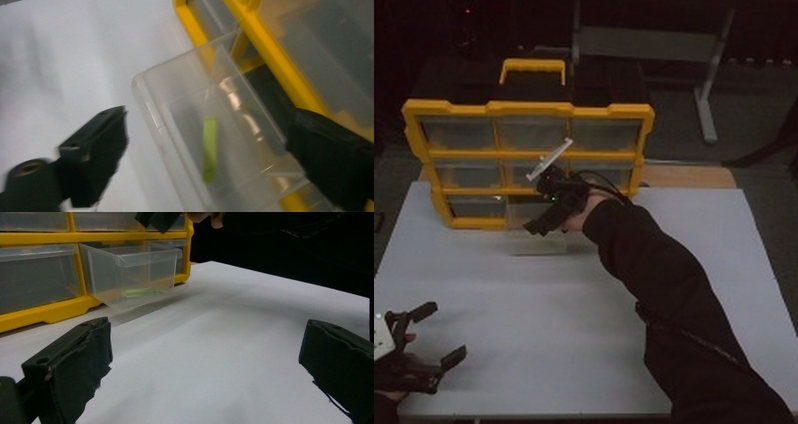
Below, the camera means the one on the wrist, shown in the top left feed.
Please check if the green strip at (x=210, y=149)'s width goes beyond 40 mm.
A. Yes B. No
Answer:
B. No
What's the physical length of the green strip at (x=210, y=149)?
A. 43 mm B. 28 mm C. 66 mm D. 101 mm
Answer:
C. 66 mm
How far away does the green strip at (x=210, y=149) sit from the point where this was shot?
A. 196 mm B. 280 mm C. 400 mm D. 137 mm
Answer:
A. 196 mm
